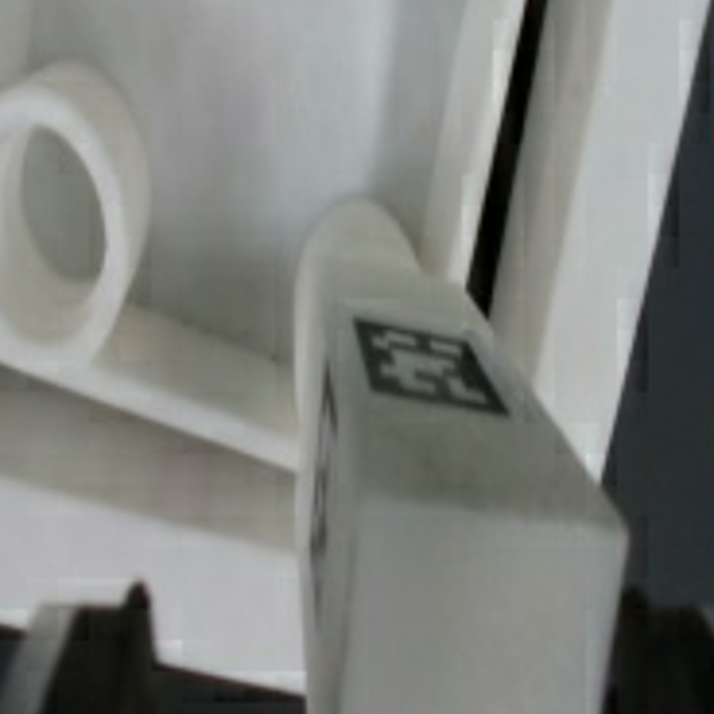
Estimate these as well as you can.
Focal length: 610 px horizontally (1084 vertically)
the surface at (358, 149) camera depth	15 centimetres
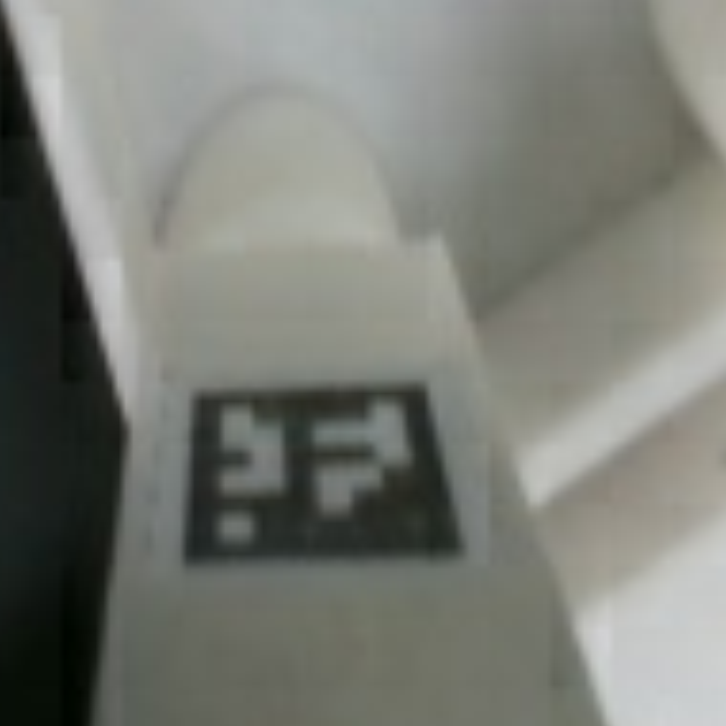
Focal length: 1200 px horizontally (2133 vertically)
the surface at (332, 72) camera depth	15 centimetres
